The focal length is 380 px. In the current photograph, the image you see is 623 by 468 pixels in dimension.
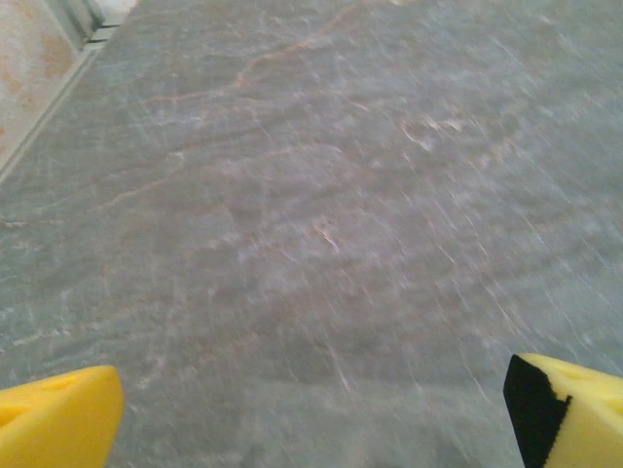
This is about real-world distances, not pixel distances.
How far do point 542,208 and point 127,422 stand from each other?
0.705 ft

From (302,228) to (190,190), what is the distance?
0.077m

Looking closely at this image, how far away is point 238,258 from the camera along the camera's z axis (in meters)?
0.197

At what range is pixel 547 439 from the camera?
7.7 cm

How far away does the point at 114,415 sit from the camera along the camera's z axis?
3.65 inches

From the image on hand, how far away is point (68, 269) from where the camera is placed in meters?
0.208

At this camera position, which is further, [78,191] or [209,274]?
[78,191]

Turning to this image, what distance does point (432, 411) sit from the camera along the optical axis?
0.144 metres

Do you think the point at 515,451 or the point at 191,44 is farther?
the point at 191,44

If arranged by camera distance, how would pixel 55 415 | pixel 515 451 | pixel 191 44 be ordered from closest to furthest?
pixel 55 415, pixel 515 451, pixel 191 44

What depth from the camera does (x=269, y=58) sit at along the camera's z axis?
304mm

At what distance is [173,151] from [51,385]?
19.8 cm

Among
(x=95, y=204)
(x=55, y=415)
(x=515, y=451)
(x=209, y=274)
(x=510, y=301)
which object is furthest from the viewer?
(x=95, y=204)

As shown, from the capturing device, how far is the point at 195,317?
181 millimetres

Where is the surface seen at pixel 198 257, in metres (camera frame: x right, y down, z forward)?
(-0.057, 0.012, 0.200)

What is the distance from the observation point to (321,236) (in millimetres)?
198

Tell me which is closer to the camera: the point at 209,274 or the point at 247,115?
the point at 209,274

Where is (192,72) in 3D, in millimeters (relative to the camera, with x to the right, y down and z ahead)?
(-92, -131, 308)

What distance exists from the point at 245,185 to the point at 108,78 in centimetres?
19.2

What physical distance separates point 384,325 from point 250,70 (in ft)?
0.739

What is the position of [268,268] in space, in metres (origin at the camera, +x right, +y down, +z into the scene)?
(-0.019, 0.017, 0.191)

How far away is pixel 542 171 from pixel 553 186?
0.038 ft

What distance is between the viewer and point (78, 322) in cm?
18.8
